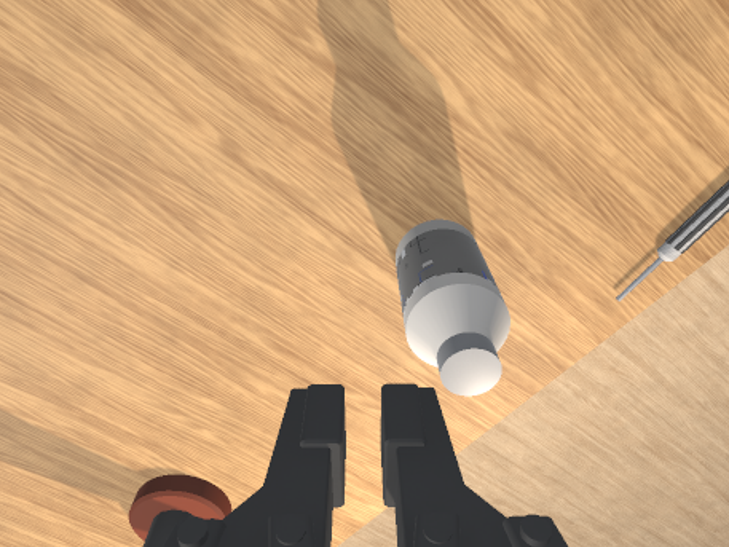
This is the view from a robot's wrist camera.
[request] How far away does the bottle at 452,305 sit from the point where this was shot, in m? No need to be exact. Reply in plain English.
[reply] The range from the camera to the bottle at 452,305 is 0.26 meters.
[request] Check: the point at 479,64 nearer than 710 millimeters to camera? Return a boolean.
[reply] true
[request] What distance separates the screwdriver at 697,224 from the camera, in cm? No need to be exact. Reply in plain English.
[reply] From the lens, the screwdriver at 697,224 is about 33 centimeters away.
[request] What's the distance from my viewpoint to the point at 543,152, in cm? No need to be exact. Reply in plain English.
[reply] In camera coordinates, the point at 543,152 has a depth of 31 centimeters.
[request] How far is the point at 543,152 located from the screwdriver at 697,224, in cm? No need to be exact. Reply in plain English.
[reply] Straight-line distance, the point at 543,152 to the screwdriver at 697,224: 11 centimeters.
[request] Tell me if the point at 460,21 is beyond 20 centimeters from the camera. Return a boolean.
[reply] true
